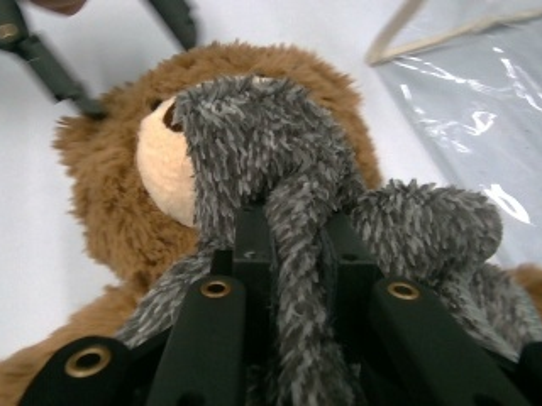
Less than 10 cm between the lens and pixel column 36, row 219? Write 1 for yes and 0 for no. 0
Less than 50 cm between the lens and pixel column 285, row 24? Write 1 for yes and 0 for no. 1
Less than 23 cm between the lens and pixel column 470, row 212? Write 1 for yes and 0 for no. 1
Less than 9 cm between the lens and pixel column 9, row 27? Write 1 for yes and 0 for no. 0
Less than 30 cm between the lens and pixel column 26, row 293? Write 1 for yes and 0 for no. 1
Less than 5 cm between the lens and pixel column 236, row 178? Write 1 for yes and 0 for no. 0
